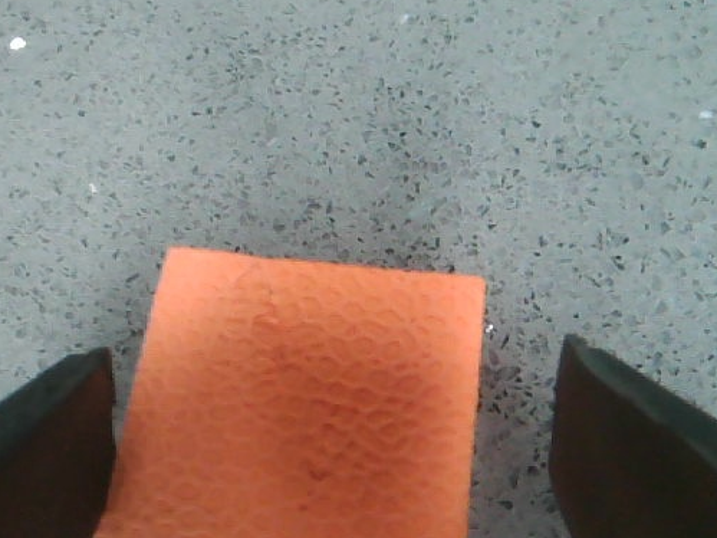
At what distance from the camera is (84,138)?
21.6 centimetres

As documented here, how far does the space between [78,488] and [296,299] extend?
47 millimetres

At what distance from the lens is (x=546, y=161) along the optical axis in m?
0.193

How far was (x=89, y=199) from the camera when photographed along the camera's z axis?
20.9cm

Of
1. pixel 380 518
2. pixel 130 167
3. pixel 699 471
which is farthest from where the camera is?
pixel 130 167

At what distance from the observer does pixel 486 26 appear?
208 mm

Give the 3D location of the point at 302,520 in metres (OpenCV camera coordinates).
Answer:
(-0.009, 0.040, 0.115)

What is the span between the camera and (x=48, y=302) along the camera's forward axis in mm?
201

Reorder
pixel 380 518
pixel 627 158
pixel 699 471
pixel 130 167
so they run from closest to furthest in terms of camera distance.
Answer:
pixel 699 471 < pixel 380 518 < pixel 627 158 < pixel 130 167

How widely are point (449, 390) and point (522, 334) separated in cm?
6.7

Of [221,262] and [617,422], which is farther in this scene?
[221,262]

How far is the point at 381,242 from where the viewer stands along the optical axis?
19.2 centimetres

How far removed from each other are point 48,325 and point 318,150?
9.2 centimetres

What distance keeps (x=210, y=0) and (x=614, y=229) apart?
143 millimetres

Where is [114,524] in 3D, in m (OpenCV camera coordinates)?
(-0.040, 0.042, 0.117)

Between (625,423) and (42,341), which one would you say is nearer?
(625,423)

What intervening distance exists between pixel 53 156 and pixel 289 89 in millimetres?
76

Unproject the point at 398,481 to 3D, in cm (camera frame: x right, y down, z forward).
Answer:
(0.6, 3.4, 11.5)

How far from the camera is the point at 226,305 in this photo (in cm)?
12.8

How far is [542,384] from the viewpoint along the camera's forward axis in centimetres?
17.6

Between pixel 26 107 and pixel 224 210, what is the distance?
0.260 feet

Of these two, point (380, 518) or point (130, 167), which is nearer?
point (380, 518)

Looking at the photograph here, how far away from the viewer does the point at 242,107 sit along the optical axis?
211 mm
